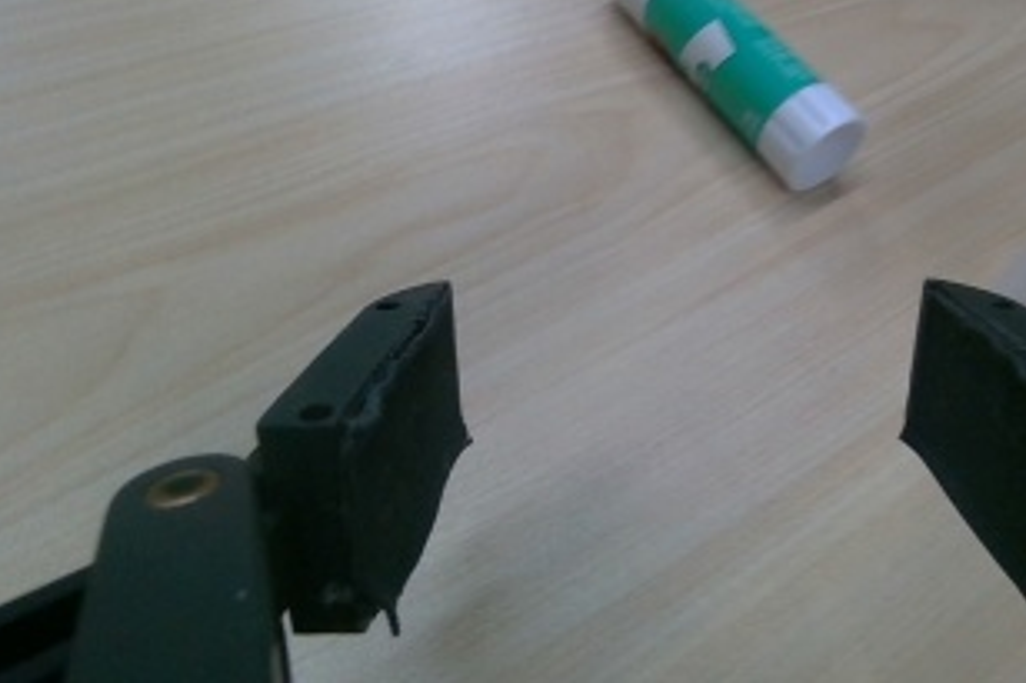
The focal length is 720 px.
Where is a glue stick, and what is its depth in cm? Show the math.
Position in the image: (794, 121)
Endpoints: (696, 84), (760, 20)
Apparent size = √((760 - 696)² + (84 - 20)²) = 91 px
Actual size ≈ 2.4 cm
Depth = focal length · actual size / apparent size = 720 · 2.4 / 91 = 19.0 cm
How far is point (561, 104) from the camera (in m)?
0.208
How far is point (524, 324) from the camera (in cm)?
16.5
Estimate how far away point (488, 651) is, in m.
0.127
